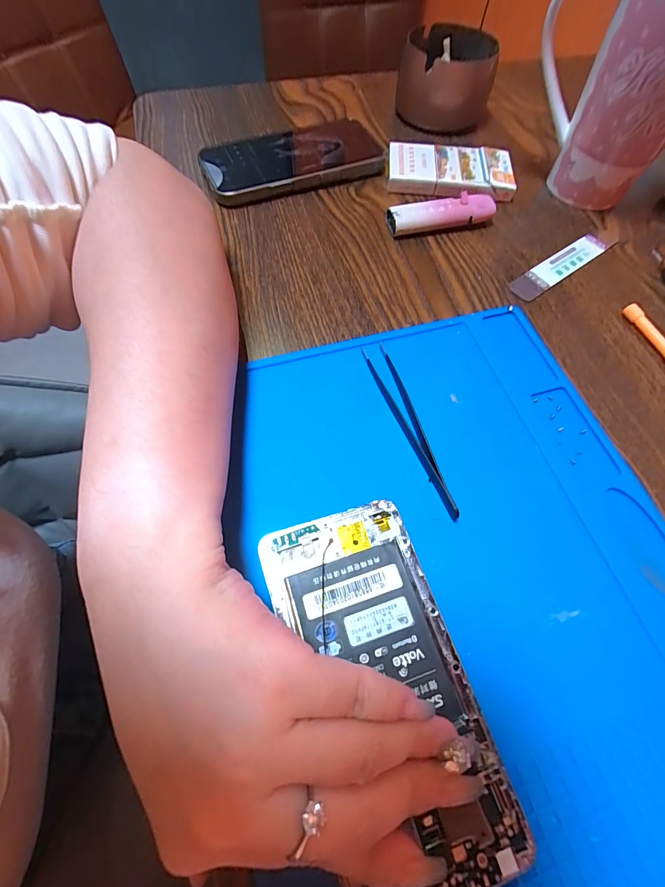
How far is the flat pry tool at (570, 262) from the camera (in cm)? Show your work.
Edge pixels: (515, 295), (611, 232)
Physical size parallel to the image plane: about 8.7 cm
Size in the image = sqrt((611 - 515)^2 + (295 - 232)^2) = 115 px
Focal length: about 360 px
Distance = focal length * physical size / size in the image = 360 * 8.7 / 115 = 27.2 cm
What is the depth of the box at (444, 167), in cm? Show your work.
Edge pixels: (388, 166), (514, 175)
Physical size parallel to the image plane: about 10.8 cm
Size in the image = sqrt((514 - 388)^2 + (175 - 166)^2) = 126 px
Distance = focal length * physical size / size in the image = 360 * 10.8 / 126 = 30.9 cm
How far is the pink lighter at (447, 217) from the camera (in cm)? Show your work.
Edge pixels: (386, 222), (495, 203)
Physical size parallel to the image plane: about 8.7 cm
Size in the image = sqrt((495 - 386)^2 + (222 - 203)^2) = 111 px
Distance = focal length * physical size / size in the image = 360 * 8.7 / 111 = 28.2 cm
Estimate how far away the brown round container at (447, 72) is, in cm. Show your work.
Edge pixels: (445, 22), (445, 134)
Physical size parallel to the image plane: about 10.7 cm
Size in the image = 134 - 22 = 112 px
Distance = focal length * physical size / size in the image = 360 * 10.7 / 112 = 34.4 cm
